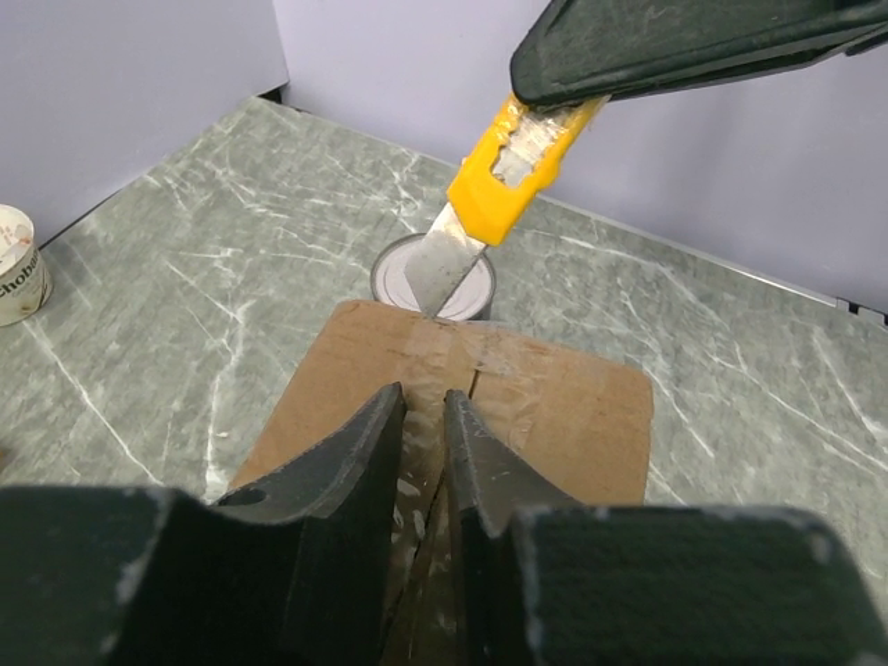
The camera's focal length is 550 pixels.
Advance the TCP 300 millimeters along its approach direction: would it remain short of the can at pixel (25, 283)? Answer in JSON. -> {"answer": false}
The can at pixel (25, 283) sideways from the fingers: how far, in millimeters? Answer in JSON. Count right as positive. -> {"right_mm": -315}
